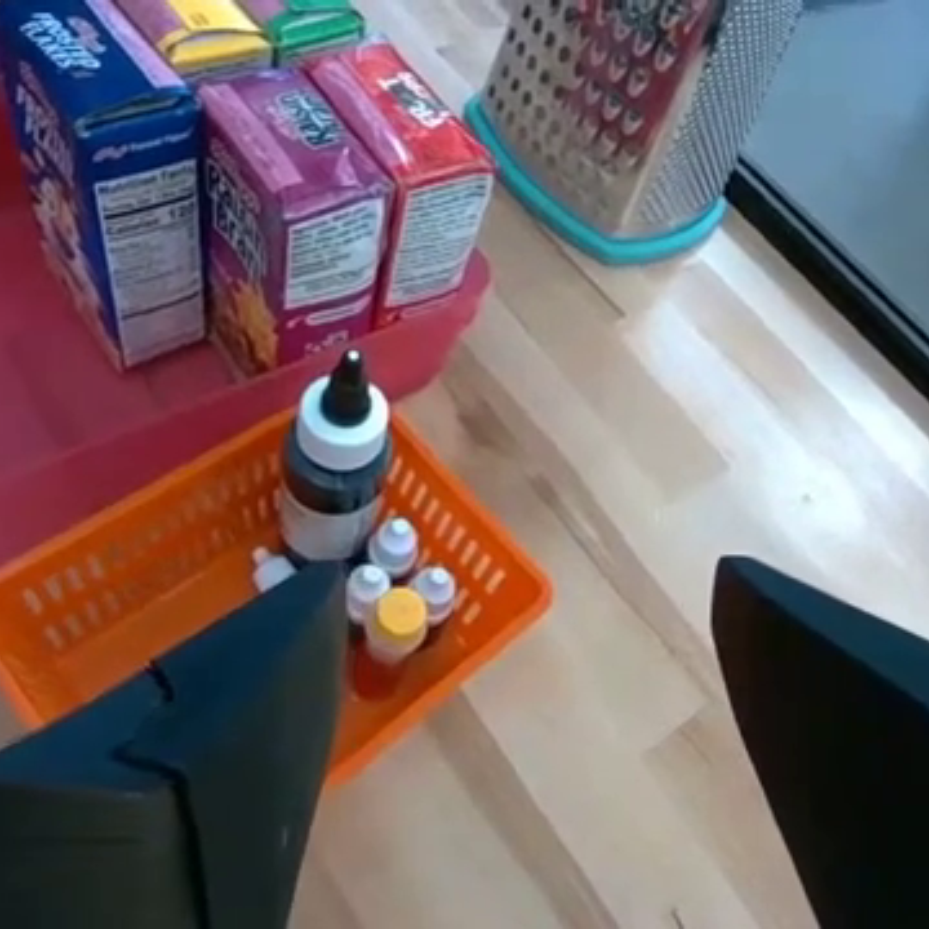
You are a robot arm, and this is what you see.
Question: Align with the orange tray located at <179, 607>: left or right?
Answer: My answer: left.

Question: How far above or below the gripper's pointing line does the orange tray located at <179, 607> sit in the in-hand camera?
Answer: About 4 inches down.

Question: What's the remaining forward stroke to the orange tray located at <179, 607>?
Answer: About 7 inches along the axis.

